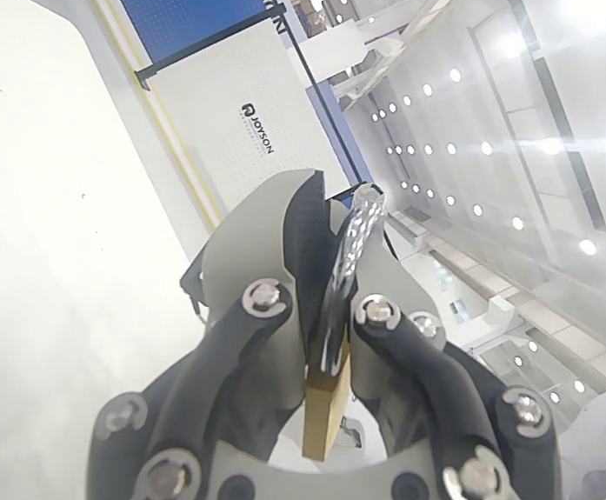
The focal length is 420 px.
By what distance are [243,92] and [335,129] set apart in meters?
0.687

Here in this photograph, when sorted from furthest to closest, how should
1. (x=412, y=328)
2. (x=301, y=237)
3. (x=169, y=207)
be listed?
(x=169, y=207)
(x=301, y=237)
(x=412, y=328)

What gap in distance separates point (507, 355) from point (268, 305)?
7.294 meters

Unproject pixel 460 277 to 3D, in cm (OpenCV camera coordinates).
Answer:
(266.3, 47.7, 691.4)

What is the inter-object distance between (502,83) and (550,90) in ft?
2.566

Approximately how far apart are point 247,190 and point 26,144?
261.9 centimetres

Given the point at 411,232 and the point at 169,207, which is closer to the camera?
the point at 169,207

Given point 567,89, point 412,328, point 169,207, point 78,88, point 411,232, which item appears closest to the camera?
point 412,328

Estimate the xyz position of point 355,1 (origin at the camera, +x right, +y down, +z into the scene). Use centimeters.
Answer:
(87.6, -425.6, 667.1)

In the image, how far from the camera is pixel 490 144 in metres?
5.837

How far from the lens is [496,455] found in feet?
0.217

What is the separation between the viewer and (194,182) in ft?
9.881

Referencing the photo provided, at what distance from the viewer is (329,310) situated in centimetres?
10.8

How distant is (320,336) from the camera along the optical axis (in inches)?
4.39

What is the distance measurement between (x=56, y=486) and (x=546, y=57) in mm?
5433

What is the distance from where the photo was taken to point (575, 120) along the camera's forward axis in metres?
4.303

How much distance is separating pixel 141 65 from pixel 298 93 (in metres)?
1.097

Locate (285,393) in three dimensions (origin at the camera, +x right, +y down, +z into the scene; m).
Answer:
(-0.004, 0.031, 0.093)

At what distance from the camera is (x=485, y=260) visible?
7008 millimetres

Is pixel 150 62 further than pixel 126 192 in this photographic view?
Yes

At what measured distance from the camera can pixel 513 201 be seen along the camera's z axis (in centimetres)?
597.7

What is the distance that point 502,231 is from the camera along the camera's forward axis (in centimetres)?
646.7

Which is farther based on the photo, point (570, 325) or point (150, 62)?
point (570, 325)
